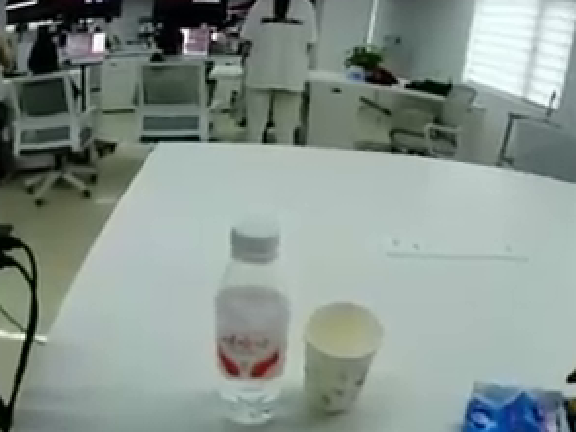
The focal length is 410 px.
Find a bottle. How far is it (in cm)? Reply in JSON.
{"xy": [252, 305], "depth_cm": 27.8}
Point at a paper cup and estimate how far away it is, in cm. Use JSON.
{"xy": [344, 333], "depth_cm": 34.0}
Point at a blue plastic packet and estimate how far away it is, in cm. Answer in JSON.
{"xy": [522, 421], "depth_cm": 32.4}
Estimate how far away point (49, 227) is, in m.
2.110
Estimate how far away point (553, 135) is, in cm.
177.3
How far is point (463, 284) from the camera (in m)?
0.590
